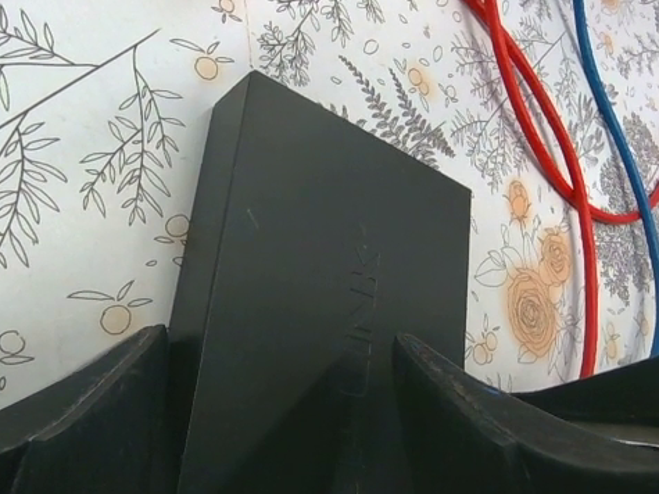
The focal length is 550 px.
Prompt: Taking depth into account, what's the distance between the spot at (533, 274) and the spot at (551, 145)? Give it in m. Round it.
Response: 0.07 m

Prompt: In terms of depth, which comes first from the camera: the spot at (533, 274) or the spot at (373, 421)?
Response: the spot at (373, 421)

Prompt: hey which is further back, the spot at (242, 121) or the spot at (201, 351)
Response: the spot at (242, 121)

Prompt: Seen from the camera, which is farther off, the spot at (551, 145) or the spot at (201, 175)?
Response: the spot at (551, 145)

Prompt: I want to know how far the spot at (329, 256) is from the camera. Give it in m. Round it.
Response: 0.16 m

